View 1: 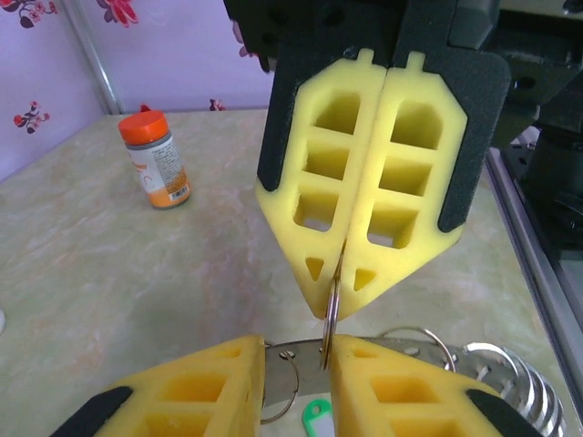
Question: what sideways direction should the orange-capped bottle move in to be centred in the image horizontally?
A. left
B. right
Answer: B

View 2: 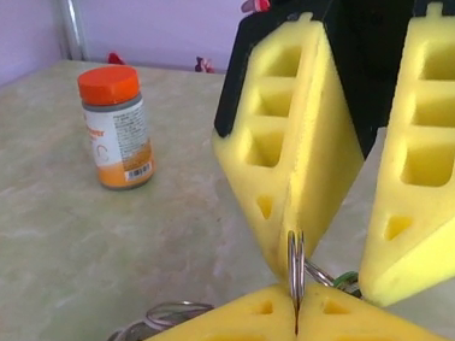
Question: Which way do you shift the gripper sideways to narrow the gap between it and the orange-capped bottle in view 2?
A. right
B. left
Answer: B

